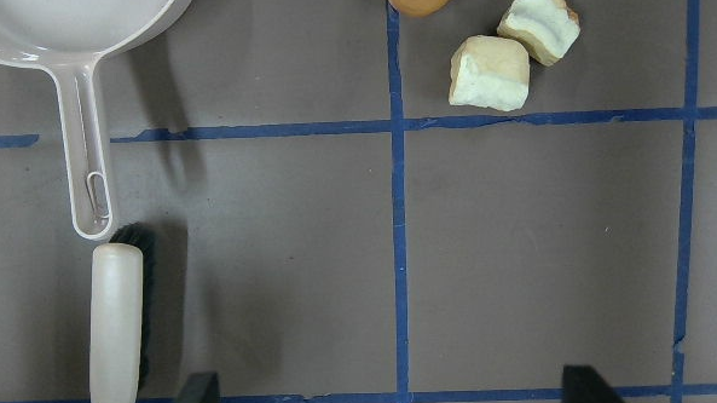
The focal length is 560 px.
If I draw an arrow from the brush handle at pixel 117,263 to the gripper, does it point left or right?
Right.
Of the two sideways gaps around the dustpan handle at pixel 85,136, is the gap to the left border the smaller one?
Yes.
After giving the photo a quarter turn to the right, is the gripper above or below the brush handle at pixel 117,263?
Below.
